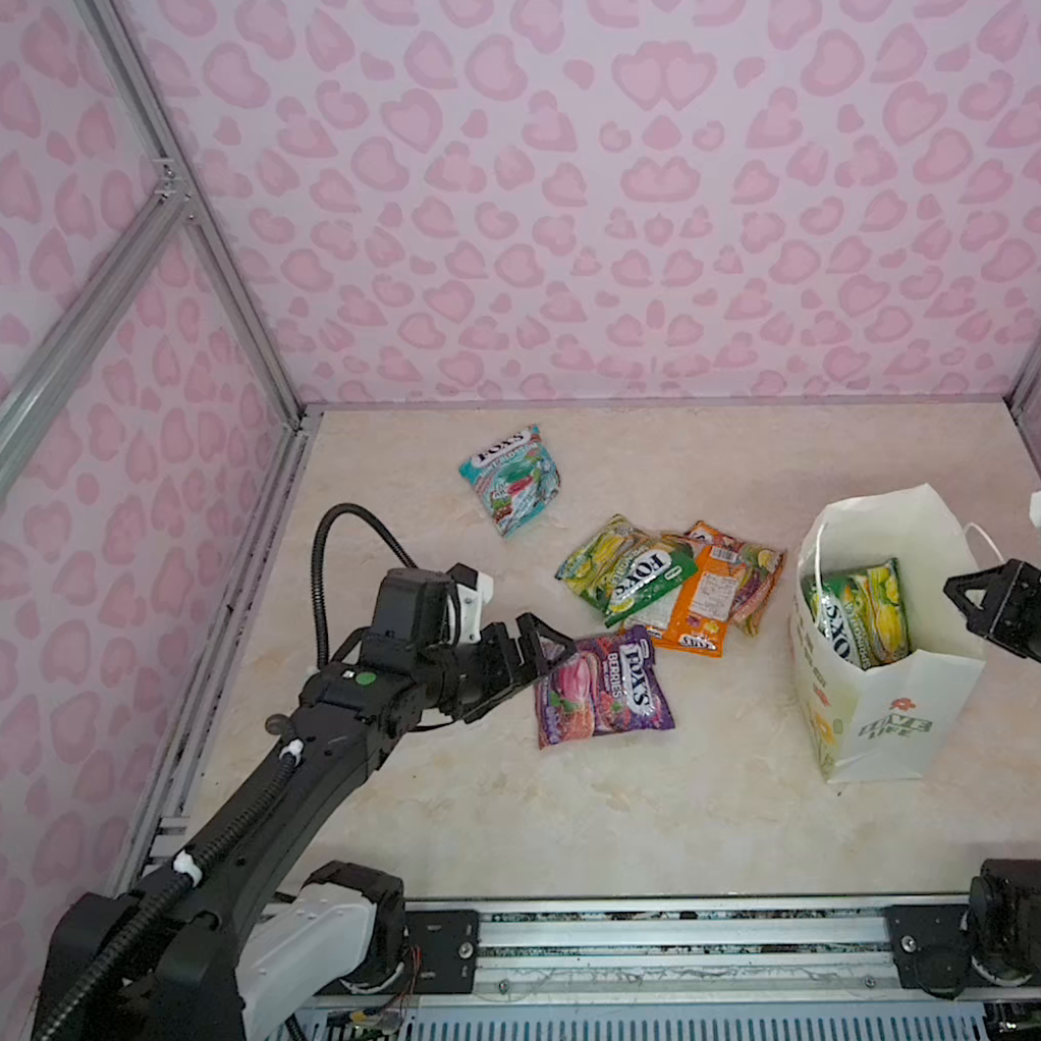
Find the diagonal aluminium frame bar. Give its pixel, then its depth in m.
(14, 404), 0.681 m
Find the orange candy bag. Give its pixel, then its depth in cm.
(729, 583), 96.4 cm
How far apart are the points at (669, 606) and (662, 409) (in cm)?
38.1
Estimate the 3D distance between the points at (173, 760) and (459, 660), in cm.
46.8
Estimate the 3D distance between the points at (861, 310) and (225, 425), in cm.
94.0
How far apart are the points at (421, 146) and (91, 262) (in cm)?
38.8
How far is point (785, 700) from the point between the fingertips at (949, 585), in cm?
29.3
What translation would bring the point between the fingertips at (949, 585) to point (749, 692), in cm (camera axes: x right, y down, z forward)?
-14.5, 16.4, 22.5
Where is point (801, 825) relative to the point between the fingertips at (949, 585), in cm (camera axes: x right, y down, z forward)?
-10.5, 28.1, 13.1
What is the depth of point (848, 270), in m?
1.085
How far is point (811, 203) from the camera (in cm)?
100.8
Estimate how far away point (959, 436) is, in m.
1.215
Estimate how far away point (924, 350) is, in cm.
120.0
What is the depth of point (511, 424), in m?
1.203
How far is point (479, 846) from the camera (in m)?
0.818
